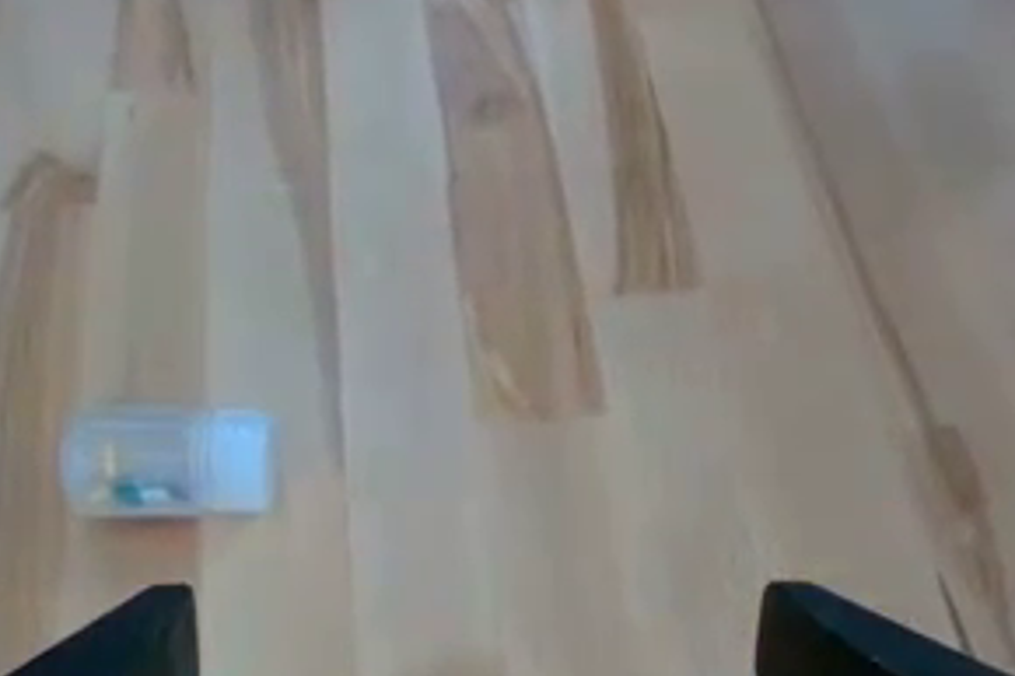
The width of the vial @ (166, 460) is 0.033 metres.
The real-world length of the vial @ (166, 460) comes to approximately 0.065 metres.
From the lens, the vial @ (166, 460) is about 0.345 metres away.
